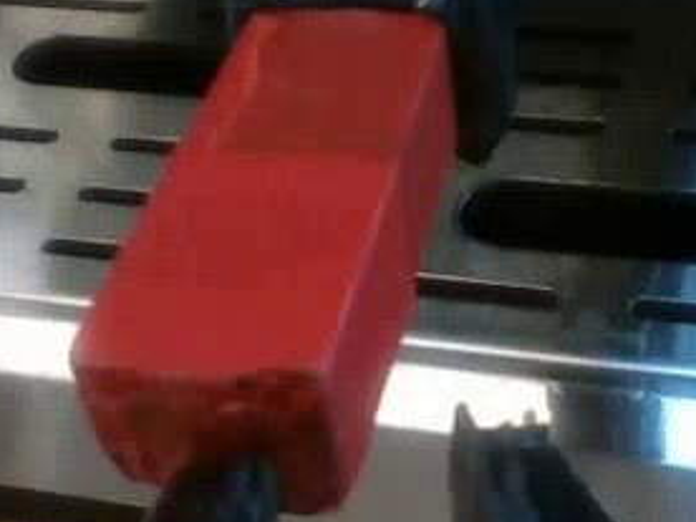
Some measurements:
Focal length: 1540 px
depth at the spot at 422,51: 13.4 cm
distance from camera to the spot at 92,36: 34.3 cm
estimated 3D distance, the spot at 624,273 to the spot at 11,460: 11.6 cm
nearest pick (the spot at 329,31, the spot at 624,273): The spot at 329,31
